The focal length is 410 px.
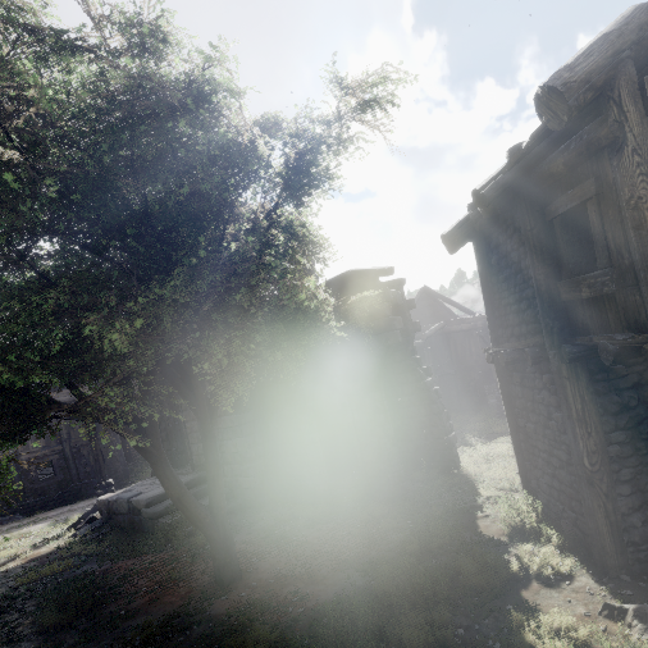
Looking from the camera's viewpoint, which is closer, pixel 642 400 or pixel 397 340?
pixel 642 400

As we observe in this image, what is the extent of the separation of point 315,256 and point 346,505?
7646mm

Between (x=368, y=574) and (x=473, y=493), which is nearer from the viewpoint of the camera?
(x=368, y=574)

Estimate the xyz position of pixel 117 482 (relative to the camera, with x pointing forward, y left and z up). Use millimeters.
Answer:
(23052, 11023, -8555)

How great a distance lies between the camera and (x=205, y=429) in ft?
29.0

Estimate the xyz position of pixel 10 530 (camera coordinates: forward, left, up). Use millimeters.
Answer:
(16983, 12083, -8073)

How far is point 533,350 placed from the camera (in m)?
7.21

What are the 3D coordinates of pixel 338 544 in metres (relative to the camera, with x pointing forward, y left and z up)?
(9.43, -0.38, -5.11)

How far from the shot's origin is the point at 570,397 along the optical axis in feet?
20.8

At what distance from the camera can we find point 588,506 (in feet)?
20.4

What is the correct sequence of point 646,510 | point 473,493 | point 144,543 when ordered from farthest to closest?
point 144,543
point 473,493
point 646,510

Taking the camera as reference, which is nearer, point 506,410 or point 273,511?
point 506,410

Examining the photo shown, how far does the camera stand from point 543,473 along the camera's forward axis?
7894 mm

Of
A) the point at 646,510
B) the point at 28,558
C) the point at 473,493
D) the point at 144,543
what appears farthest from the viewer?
the point at 28,558

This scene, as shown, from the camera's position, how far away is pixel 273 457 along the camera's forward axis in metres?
14.6

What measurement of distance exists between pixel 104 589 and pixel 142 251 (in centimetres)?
749

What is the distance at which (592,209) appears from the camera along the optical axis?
17.2 feet

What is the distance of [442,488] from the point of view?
1196cm

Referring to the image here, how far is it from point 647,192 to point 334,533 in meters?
9.42

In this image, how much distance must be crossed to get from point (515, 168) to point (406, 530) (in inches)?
317

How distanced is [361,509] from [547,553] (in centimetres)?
541

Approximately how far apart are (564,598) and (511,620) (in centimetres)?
98

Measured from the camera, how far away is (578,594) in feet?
19.0
